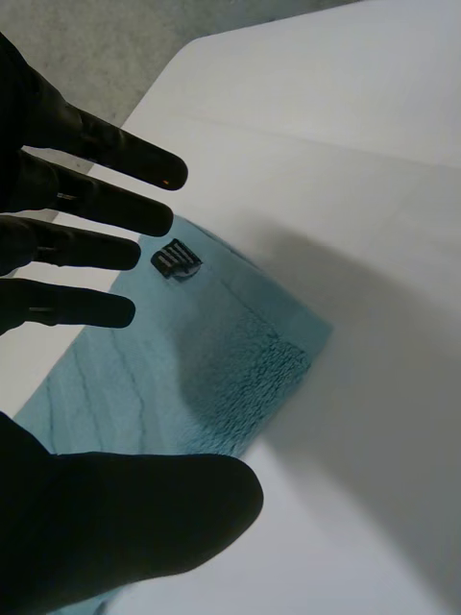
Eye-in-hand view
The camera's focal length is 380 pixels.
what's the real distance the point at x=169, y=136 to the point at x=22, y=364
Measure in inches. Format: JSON {"value_in": 12.6}
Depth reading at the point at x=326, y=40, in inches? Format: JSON {"value_in": 12.9}
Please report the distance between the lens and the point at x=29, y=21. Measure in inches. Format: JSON {"value_in": 19.4}
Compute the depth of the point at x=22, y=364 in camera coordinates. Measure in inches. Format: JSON {"value_in": 17.4}
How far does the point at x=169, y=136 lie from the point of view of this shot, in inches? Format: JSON {"value_in": 17.6}
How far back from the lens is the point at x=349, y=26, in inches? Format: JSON {"value_in": 12.4}
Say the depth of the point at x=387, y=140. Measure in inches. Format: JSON {"value_in": 9.3}
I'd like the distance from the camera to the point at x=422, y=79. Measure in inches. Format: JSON {"value_in": 9.5}
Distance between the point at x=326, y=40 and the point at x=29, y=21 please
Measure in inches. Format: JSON {"value_in": 16.1}
